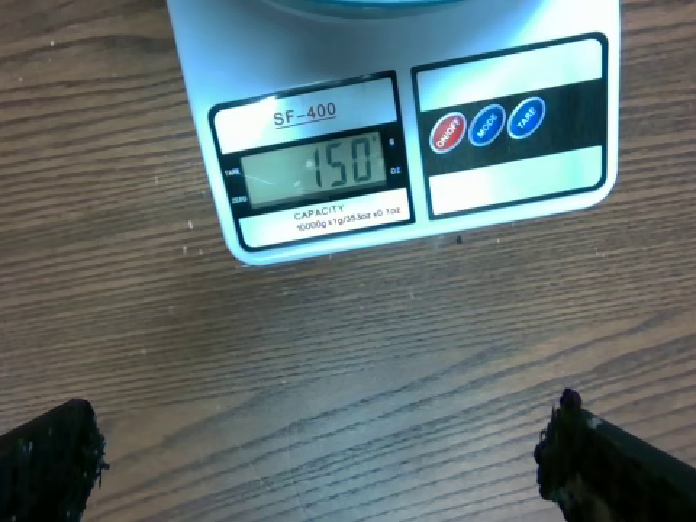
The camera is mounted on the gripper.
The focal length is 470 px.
1. Is point (686, 253) further away from the camera than point (354, 106)?
Yes.
2. Find the distance between the scale @ (502, 173) and the camera. [m] No need to be exact. Reply in plain English.
The scale @ (502, 173) appears at a camera distance of 0.18 metres.
3. Point (525, 210) — depth (m)? No need to be exact. Reply in plain English.
The distance from the camera to point (525, 210) is 0.18 metres.
4. What's the length of the vector from point (387, 316) to the scale @ (502, 173) (m)? No need to be exact. Reply in plain English.
The straight-line distance between point (387, 316) and the scale @ (502, 173) is 0.08 metres.
5. Depth estimate for point (219, 427), please. [m] No need to be exact. Reply in plain English.
In this image, the depth of point (219, 427) is roughly 0.21 metres.
6. how far away is point (261, 212) from the camera in this shot
[m] No need to be exact. Reply in plain English.
Point (261, 212) is at a depth of 0.18 metres.
7. What's the range from the camera to point (219, 335) (m)? No need to be exact. Reply in plain English.
The range from the camera to point (219, 335) is 0.21 metres.
